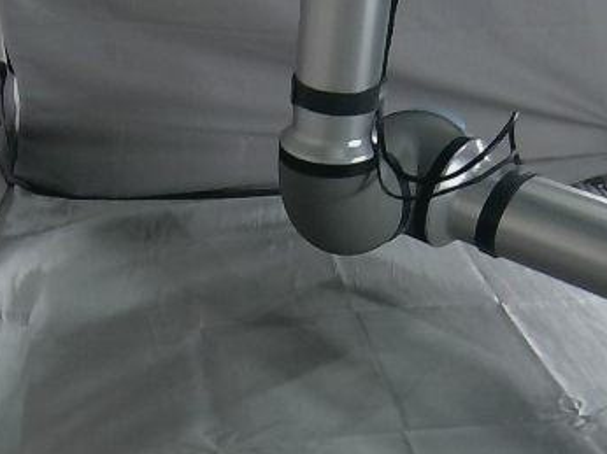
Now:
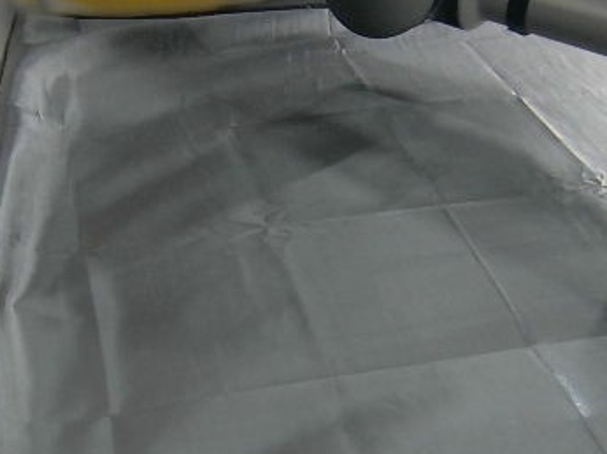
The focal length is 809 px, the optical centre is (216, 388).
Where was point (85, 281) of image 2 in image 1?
out of view
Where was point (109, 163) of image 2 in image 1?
[69, 367]
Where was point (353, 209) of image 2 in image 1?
[310, 433]
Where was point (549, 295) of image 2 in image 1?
out of view
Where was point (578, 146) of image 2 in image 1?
[557, 364]
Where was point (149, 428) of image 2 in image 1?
out of view
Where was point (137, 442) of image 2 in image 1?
out of view
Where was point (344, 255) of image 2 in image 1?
out of view
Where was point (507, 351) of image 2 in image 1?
out of view
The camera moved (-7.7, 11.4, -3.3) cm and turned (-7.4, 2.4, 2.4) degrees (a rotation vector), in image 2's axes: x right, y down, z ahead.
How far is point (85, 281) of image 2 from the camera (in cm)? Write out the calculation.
Match in image 1: out of view, so can't triangulate
Estimated depth ≈ 69.9 cm
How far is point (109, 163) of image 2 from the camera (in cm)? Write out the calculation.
Match in image 1: (69, 367)
Lens distortion: small
With the camera's turn undone = (69, 367) rotated by (7.4, -2.4, -2.4) degrees = (29, 268)
Shift in y = 268 − 163 = 105 px
Pixels from centre = 268 − 388 = -120 px
Depth = (focal length × move down − pixels from centre × move ahead) ÷ shift = (809 × 11.4 − (-120) × (-3.3)) ÷ 105 = (9222.6 − 396) ÷ 105 = 8826.6 ÷ 105 = 84.1 cm
